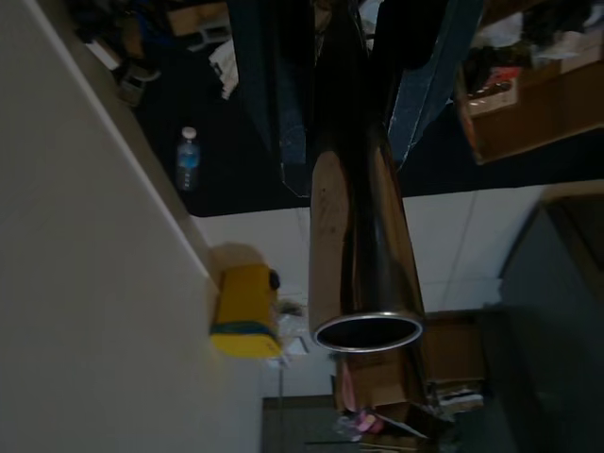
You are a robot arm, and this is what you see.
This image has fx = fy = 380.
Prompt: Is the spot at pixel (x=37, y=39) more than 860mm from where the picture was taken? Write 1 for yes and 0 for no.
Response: 0

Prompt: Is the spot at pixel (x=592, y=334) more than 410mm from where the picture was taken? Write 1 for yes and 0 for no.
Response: 1

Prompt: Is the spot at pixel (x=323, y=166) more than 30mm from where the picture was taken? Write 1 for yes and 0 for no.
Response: 1

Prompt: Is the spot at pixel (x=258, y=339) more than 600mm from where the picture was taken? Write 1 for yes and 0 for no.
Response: 1

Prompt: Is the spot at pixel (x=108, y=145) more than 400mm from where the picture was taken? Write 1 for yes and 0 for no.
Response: 1

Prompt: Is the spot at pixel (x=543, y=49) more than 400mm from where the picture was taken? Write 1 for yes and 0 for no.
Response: 1

